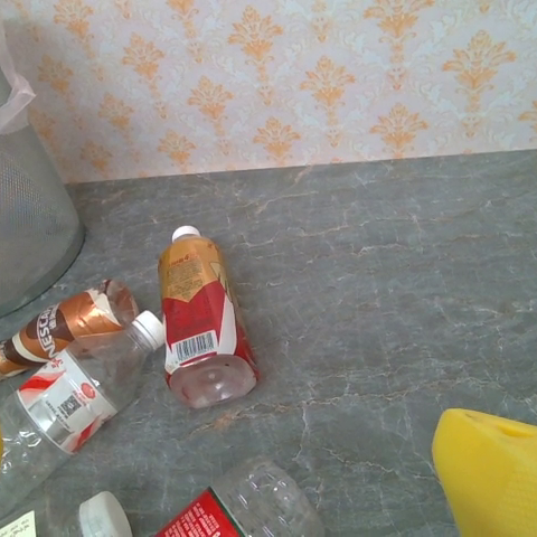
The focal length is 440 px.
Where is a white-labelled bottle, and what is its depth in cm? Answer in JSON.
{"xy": [73, 394], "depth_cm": 32.4}
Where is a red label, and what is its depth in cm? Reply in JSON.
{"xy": [205, 519], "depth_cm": 23.3}
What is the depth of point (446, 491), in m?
0.09
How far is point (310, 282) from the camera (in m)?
0.41
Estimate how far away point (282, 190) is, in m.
0.52
